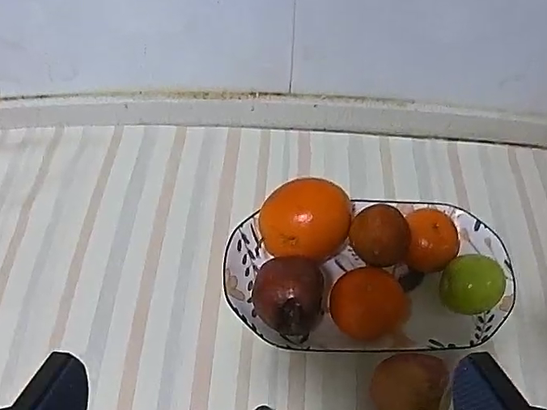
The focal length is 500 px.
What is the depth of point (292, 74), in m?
0.530
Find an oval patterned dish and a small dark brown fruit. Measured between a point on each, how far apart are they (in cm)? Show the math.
Oval patterned dish: pixel (432, 326), depth ≈ 42.7 cm
Small dark brown fruit: pixel (288, 286), depth ≈ 38.5 cm
Offset across the image ≈ 14.1 cm
Depth offset = 42.7 − 38.5 = 4.2 cm
Straight-line distance = √(offset across the image² + depth offset²) = √(14.1² + 4.2²) = 14.7 cm
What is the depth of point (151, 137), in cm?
57.4
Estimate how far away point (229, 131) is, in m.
0.578
